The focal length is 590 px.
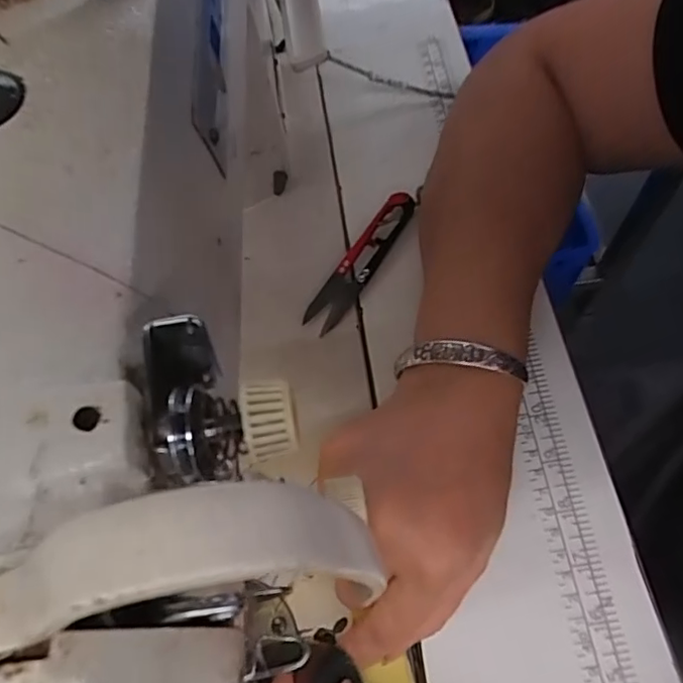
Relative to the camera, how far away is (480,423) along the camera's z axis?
0.832 feet

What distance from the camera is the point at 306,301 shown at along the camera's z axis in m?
0.360

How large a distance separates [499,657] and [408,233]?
23.7 cm

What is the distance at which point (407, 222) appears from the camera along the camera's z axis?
14.74 inches

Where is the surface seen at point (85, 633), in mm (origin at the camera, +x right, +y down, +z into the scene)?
(-37, 42, 85)

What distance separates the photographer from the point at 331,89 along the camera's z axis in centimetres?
43.4

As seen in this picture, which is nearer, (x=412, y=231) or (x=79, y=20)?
(x=79, y=20)

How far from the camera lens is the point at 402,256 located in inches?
14.49

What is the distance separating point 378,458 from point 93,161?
0.529ft

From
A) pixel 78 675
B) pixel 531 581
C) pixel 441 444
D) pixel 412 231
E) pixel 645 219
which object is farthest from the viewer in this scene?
pixel 645 219

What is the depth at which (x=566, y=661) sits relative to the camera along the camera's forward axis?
0.269 m

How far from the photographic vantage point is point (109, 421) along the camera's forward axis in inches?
3.71

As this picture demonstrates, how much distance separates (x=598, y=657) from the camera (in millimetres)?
268

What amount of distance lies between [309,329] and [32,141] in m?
0.235

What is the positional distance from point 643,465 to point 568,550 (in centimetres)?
19.4

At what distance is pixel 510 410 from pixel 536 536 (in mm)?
72

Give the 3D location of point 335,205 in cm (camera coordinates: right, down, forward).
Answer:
(-0.4, -8.9, 38.9)

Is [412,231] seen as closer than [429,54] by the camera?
Yes

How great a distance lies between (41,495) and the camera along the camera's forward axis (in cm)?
9.1

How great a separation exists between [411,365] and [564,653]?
148 mm

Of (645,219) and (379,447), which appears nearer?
(379,447)

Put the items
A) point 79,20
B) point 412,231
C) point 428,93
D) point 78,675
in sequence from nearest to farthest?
point 78,675 → point 79,20 → point 412,231 → point 428,93

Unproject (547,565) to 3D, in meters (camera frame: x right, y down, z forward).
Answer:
(0.099, 0.108, 0.286)
